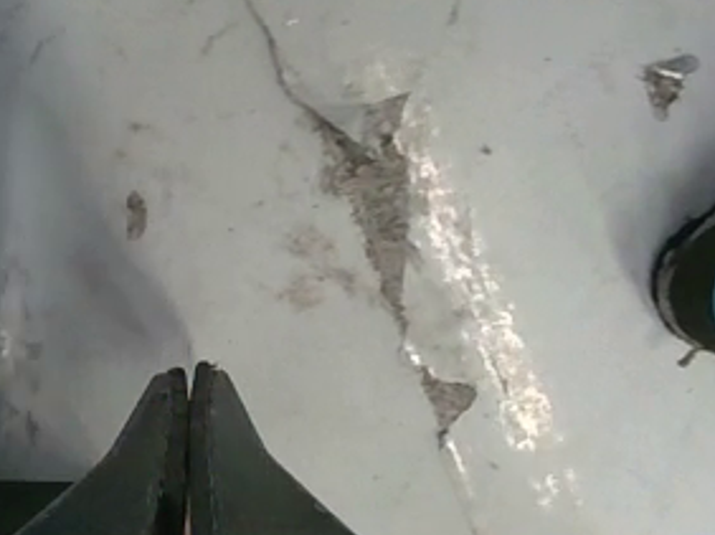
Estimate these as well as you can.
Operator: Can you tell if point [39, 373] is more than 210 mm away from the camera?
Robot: no
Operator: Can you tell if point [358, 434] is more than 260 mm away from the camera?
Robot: no
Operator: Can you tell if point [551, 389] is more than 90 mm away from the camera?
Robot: yes
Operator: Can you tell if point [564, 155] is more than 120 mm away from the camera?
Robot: yes
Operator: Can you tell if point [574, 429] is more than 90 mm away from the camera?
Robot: yes
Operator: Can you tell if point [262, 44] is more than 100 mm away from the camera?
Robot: yes
